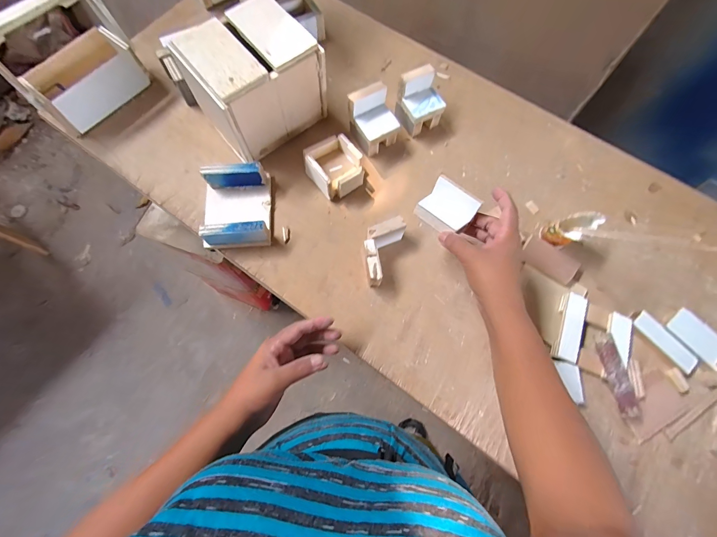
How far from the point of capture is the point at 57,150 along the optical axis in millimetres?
1393

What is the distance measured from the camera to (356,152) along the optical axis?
50.5cm

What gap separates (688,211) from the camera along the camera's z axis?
530mm

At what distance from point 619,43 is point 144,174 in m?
0.879

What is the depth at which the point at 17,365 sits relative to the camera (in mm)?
1159

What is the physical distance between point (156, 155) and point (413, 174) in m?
0.421

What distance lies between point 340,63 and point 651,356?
672 millimetres

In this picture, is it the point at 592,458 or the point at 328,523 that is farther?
the point at 592,458

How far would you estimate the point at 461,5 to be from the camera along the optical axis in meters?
0.690

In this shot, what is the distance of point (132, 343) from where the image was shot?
1.191 metres

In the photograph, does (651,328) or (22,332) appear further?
(22,332)

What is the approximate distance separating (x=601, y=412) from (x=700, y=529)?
15.4 cm

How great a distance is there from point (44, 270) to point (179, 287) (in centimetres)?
51.5

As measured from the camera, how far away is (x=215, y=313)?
122.1 centimetres

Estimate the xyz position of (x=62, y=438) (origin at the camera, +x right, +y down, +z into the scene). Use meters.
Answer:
(-0.938, 0.541, 1.067)

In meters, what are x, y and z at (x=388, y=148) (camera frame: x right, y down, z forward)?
(0.050, -0.199, 0.555)

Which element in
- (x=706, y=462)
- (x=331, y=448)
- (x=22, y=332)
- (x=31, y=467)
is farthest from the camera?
(x=22, y=332)

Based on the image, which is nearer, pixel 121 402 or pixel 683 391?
pixel 683 391

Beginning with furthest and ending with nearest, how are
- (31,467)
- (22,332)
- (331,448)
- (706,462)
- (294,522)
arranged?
(22,332)
(31,467)
(706,462)
(331,448)
(294,522)

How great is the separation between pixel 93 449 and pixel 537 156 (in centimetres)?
147.7

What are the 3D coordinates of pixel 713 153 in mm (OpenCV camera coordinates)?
(853, -276, 807)

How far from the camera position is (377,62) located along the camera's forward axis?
61.2 cm

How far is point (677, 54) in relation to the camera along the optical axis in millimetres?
680
